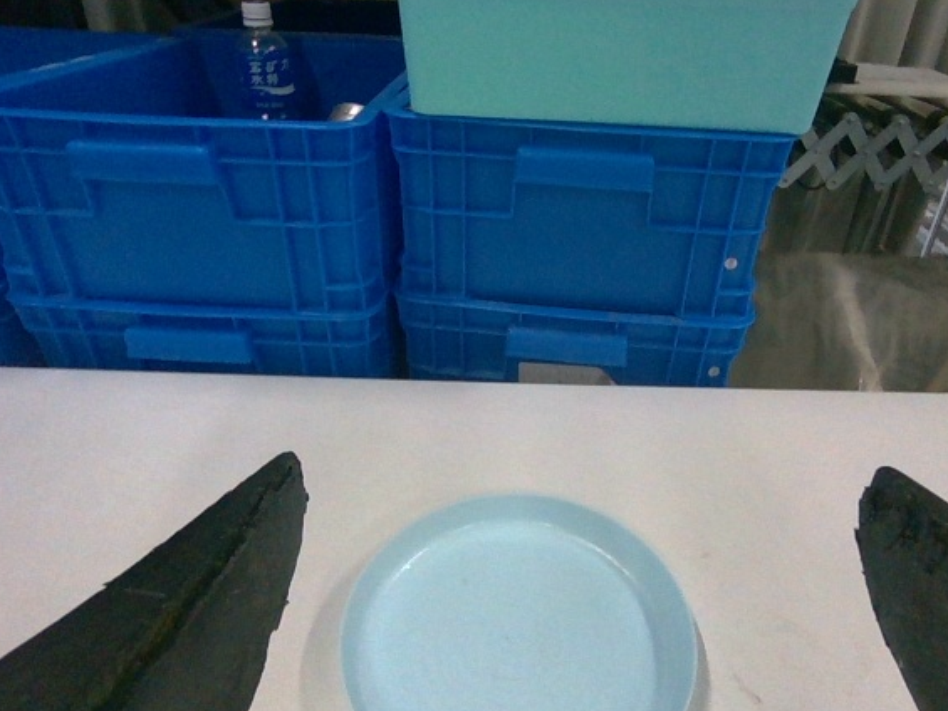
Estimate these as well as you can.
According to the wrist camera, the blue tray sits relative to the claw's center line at 256 millimeters down.
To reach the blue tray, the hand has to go left.
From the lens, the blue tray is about 372 millimeters away.
